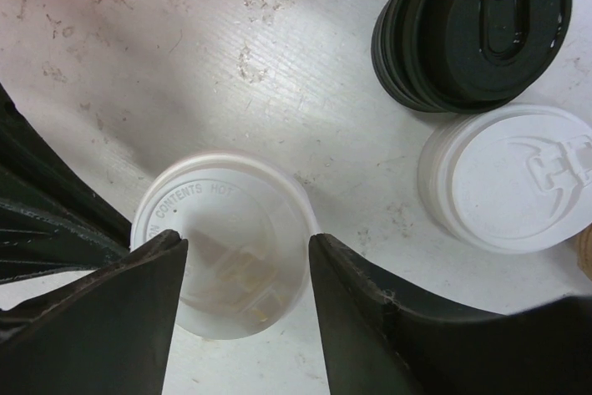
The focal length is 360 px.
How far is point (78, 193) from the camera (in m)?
0.164
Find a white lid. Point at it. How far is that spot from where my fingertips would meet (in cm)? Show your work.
Where the fingertips would meet: at (245, 238), depth ~ 14.9 cm
White lid: at (222, 198), depth ~ 14.9 cm
Ahead = object depth - fingertip depth = 14.9 - 14.9 = 0.0 cm
Right of the fingertips ~ -0.9 cm
Down from the fingertips ~ -1.6 cm
Total distance = sqrt(ahead**2 + right**2 + down**2) = sqrt(0.0**2 + (-0.9)**2 + (-1.6)**2) = 1.8 cm
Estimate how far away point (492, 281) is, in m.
0.266
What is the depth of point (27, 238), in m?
0.149
